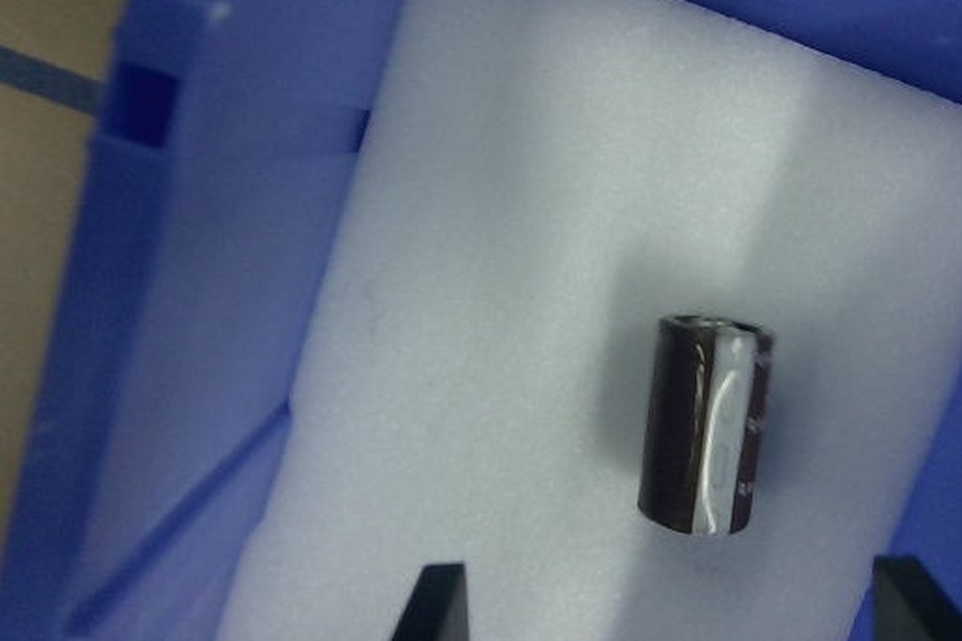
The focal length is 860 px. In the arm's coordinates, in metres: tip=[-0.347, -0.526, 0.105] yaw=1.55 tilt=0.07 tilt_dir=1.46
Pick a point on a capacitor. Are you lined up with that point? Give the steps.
Capacitor: at (712, 359)
Where the gripper would land: (618, 432)
Offset right in the picture: about 0.024 m
Offset up in the picture: about 0.028 m
Picture right, in the arm's axes = (cos(yaw), sin(yaw)) = (cos(1.55), sin(1.55)) = (0.021, 1.000)
Picture up, in the arm's axes = (-sin(yaw), cos(yaw)) = (-1.000, 0.021)
Move = offset right * picture right + offset up * picture up = 0.024 * (0.021, 1.000) + 0.028 * (-1.000, 0.021) = (-0.027, 0.025) m
Target = tip + move = (-0.347, -0.526) + (-0.027, 0.025) = (-0.374, -0.501) m
Distance to move = sqrt((-0.027)^2 + 0.025^2) = 0.037 m
Lined up (within 0.02 m)? 0.037 >= 0.02, so no
